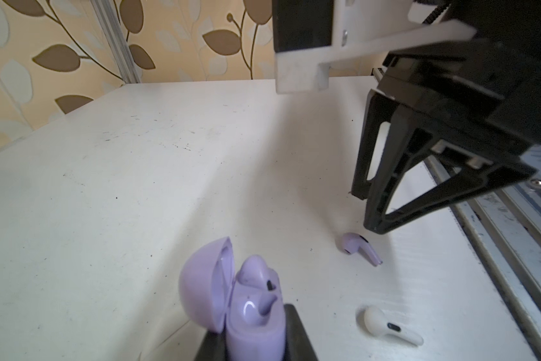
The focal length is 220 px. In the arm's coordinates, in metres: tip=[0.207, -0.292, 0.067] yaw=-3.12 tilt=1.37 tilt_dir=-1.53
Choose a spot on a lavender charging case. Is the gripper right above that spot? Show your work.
Lavender charging case: at (225, 301)
Going straight down, the gripper lands at: (256, 315)
Gap right in the picture ≈ -0.011 m
Gap up in the picture ≈ -0.002 m
Picture right, in the arm's axes = (cos(yaw), sin(yaw)) = (cos(-3.12), sin(-3.12)) = (-1.000, -0.022)
Picture up, in the arm's axes = (-sin(yaw), cos(yaw)) = (0.022, -1.000)
Move = gap right × picture right + gap up × picture up = -0.011 × (-1.000, -0.022) + (-0.002) × (0.022, -1.000) = (0.011, 0.002) m
Goal = tip + move = (0.207, -0.292) + (0.011, 0.002) = (0.218, -0.290) m
Length of the move = √(0.011² + 0.002²) = 0.011 m
Lined up (within 0.02 m)? 0.011 < 0.02, so yes
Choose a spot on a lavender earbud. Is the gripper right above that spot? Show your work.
Lavender earbud: at (354, 243)
Going straight down, the gripper lands at: (256, 315)
Gap right in the picture ≈ 0.073 m
Gap up in the picture ≈ 0.068 m
Picture right, in the arm's axes = (cos(yaw), sin(yaw)) = (cos(-3.12), sin(-3.12)) = (-1.000, -0.022)
Picture up, in the arm's axes = (-sin(yaw), cos(yaw)) = (0.022, -1.000)
Move = gap right × picture right + gap up × picture up = 0.073 × (-1.000, -0.022) + 0.068 × (0.022, -1.000) = (-0.072, -0.070) m
Goal = tip + move = (0.207, -0.292) + (-0.072, -0.070) = (0.135, -0.362) m
Length of the move = √((-0.072)² + (-0.070)²) = 0.100 m
Lined up (within 0.02 m)? 0.100 ≥ 0.02, so no
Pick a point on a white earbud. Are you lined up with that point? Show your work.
White earbud: at (380, 327)
Going straight down, the gripper lands at: (256, 315)
Gap right in the picture ≈ 0.070 m
Gap up in the picture ≈ 0.011 m, ignoring height (the point only appears below the landing spot because of the viewpoint)
Picture right, in the arm's axes = (cos(yaw), sin(yaw)) = (cos(-3.12), sin(-3.12)) = (-1.000, -0.022)
Picture up, in the arm's axes = (-sin(yaw), cos(yaw)) = (0.022, -1.000)
Move = gap right × picture right + gap up × picture up = 0.070 × (-1.000, -0.022) + 0.011 × (0.022, -1.000) = (-0.070, -0.013) m
Goal = tip + move = (0.207, -0.292) + (-0.070, -0.013) = (0.137, -0.305) m
Length of the move = √((-0.070)² + (-0.013)²) = 0.071 m
Lined up (within 0.02 m)? 0.071 ≥ 0.02, so no
